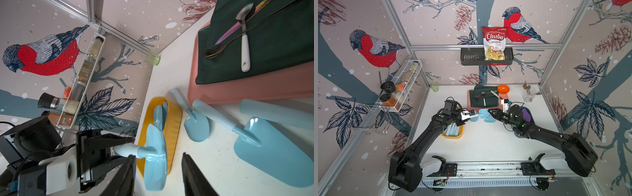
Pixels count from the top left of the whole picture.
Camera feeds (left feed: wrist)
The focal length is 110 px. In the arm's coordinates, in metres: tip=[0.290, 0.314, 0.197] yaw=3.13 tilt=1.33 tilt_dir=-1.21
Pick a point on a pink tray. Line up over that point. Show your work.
Pink tray: at (237, 94)
Spot straight below the gripper: (255, 173)
Error right in the image ≈ 0.032 m (measured parallel to the ground, though from here the point appears left of the landing spot)
Error up in the image ≈ 0.128 m
Image right, in the arm's axes = (cos(yaw), sin(yaw)) = (cos(3.13), sin(3.13)) = (-1.000, 0.012)
Image up, in the arm's axes = (-sin(yaw), cos(yaw)) = (-0.012, -1.000)
Move = error right · image right + error up · image up = 0.032 · (-1.000, 0.012) + 0.128 · (-0.012, -1.000) = (-0.034, -0.128) m
Target = tip + move = (0.290, 0.314) + (-0.034, -0.128) = (0.256, 0.186) m
Length of the move = √((-0.034)² + (-0.128)²) = 0.132 m
Lined up to begin with (within 0.02 m)? 0.132 ≥ 0.02, so no
